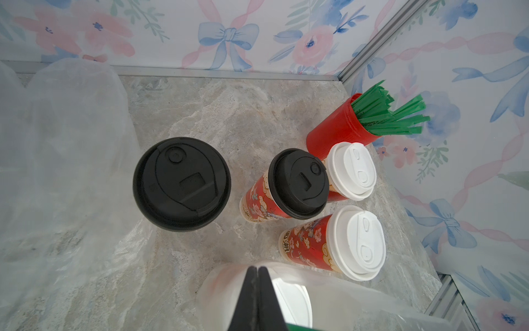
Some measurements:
Sorting detections by x ascending, would the white-lidded cup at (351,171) come after or before an object sitting exactly at the image centre?
after
Suppose a camera move to centre the white-lidded cup is too small. Which side of centre will the white-lidded cup still be on, right or left?
right
Treating the image as a 2D array with row 0 at the bottom, is the white lid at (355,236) in a higher-numbered row than the white-lidded cup?
no
